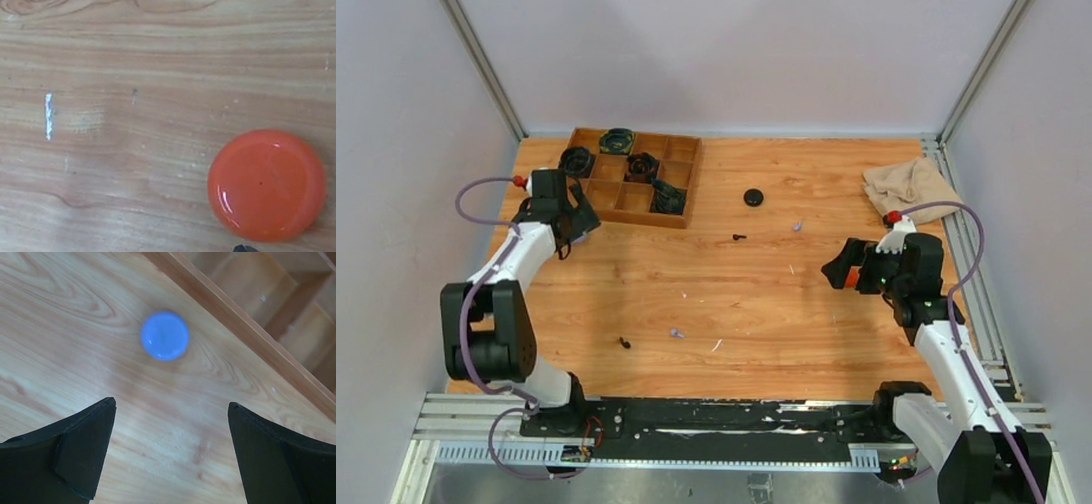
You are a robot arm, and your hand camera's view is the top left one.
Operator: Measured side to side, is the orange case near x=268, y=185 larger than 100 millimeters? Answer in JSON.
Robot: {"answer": false}
